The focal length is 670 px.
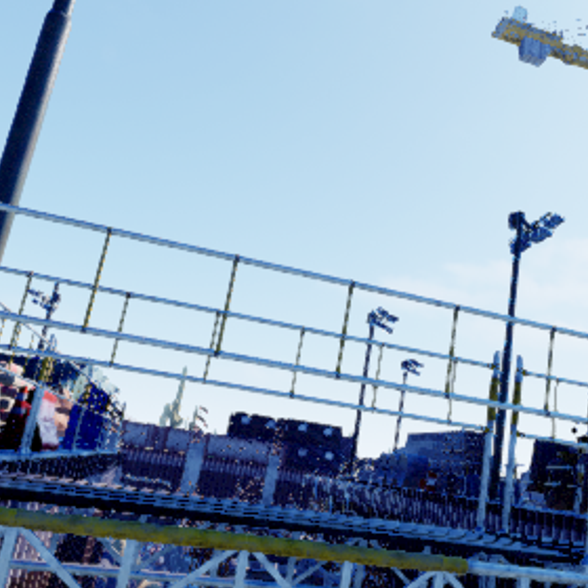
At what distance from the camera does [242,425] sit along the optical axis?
75.7 meters

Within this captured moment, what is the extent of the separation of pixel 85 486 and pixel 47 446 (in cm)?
679

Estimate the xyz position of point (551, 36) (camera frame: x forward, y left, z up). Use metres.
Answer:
(68.14, -27.47, 27.13)

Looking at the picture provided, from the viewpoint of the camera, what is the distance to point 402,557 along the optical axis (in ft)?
10.9

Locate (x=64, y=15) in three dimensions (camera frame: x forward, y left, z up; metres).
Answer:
(9.88, 3.02, 3.78)

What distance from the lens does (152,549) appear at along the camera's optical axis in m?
54.3

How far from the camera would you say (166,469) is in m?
66.5

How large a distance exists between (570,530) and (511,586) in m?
3.60

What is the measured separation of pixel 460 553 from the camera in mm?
23501

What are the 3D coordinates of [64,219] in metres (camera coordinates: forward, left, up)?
(3.45, 1.06, 0.35)

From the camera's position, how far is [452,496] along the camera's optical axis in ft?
82.1

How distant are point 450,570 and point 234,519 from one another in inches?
44.5

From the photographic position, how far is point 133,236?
11.4 feet

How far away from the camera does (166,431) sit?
6959 cm

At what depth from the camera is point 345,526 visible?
3775 mm
